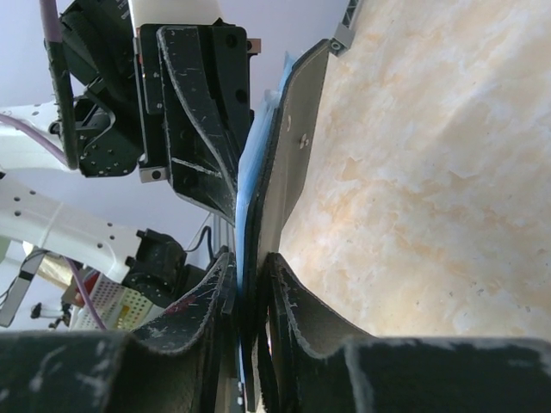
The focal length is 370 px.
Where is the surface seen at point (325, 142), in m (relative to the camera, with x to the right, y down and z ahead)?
(0.066, -0.084, 0.493)

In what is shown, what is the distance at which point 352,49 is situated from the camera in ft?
1.81

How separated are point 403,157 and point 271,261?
0.823 feet

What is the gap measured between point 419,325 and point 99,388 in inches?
9.95

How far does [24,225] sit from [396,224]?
1.398 ft

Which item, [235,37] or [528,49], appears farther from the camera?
[528,49]

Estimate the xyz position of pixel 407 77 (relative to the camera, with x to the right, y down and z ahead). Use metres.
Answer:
(0.137, -0.135, 0.391)

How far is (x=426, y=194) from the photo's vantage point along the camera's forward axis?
0.29 m

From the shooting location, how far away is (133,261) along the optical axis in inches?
19.40

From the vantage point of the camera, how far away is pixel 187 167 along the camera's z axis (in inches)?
9.35

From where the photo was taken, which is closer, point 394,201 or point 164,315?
point 164,315

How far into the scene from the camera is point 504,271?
0.704 feet

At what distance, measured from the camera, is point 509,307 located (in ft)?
0.67

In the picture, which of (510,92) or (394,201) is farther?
(394,201)

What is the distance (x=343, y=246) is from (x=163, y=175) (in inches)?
7.52

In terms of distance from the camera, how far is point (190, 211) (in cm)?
85.0

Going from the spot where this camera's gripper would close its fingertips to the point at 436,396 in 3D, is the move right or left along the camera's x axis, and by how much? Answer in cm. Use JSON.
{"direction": "right", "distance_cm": 2.2}

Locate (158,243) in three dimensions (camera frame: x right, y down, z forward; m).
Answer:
(-0.166, 0.052, 0.523)

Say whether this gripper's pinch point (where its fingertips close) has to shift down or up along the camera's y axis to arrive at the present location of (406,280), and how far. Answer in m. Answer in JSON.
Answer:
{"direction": "down", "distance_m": 0.032}

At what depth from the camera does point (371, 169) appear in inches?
14.79

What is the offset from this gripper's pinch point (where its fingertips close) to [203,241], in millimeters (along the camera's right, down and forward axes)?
(-148, 54, 659)

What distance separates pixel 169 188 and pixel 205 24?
63.1 centimetres

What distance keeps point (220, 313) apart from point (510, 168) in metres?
0.23

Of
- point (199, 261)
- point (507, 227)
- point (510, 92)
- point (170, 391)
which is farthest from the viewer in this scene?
point (199, 261)

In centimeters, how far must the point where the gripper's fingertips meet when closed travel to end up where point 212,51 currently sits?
13.3

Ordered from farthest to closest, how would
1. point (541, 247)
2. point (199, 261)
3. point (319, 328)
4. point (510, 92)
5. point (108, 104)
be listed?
point (199, 261), point (108, 104), point (510, 92), point (541, 247), point (319, 328)

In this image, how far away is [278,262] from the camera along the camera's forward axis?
0.13 meters
